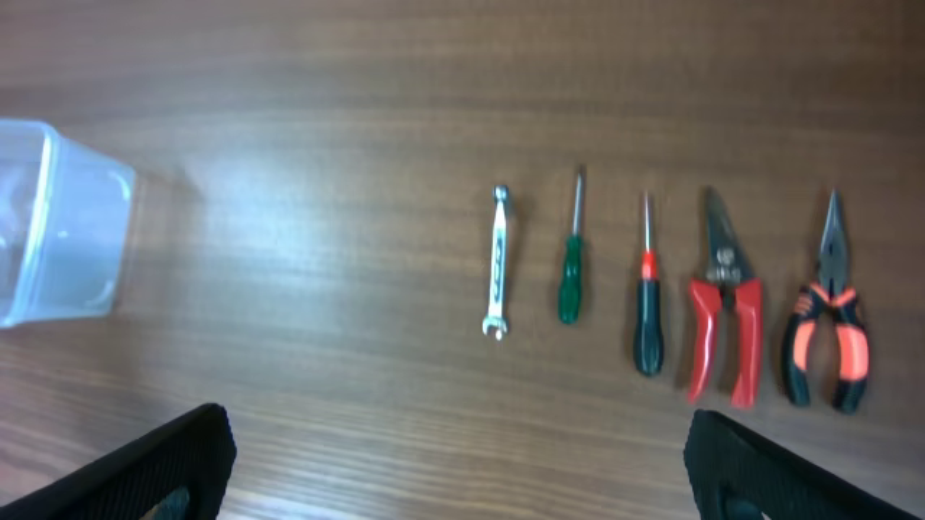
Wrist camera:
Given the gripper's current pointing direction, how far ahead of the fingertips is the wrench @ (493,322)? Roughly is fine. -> 27 cm.
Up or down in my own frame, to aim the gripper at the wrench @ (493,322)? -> Down.
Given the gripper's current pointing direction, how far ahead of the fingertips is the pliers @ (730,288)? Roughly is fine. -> 25 cm.
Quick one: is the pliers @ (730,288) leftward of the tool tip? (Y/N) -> N.
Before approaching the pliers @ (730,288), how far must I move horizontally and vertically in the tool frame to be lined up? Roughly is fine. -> Right by 21 cm / down by 10 cm.
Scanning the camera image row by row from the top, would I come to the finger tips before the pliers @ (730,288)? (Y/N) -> N.
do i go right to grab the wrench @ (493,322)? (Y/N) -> Y.
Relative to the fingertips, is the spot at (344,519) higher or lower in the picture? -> Lower.
